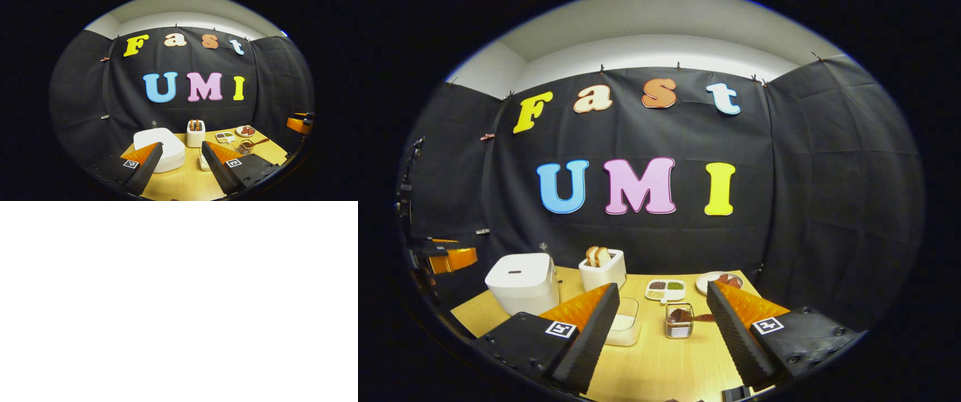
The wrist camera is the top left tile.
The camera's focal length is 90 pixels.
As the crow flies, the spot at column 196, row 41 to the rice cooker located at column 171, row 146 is 102.2 cm.
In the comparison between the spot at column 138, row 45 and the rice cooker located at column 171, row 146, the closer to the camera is the rice cooker located at column 171, row 146.
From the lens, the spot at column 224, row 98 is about 78.4 cm away.
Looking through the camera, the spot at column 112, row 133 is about 76.5 cm away.
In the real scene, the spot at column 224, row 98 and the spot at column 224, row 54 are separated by 51.9 cm, point to point.
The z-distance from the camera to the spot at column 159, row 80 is 80.9 cm.
